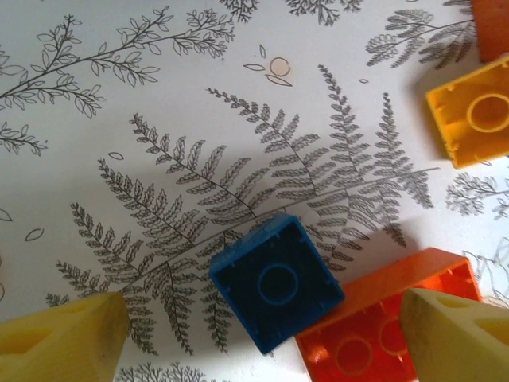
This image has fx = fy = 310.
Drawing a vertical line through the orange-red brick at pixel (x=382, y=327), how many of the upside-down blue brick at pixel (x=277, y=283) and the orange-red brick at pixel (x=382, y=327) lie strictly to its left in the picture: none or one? One.
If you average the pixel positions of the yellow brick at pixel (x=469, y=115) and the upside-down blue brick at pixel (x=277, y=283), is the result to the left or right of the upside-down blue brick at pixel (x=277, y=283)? Right.
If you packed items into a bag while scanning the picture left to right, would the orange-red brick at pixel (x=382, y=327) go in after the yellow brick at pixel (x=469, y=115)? No.
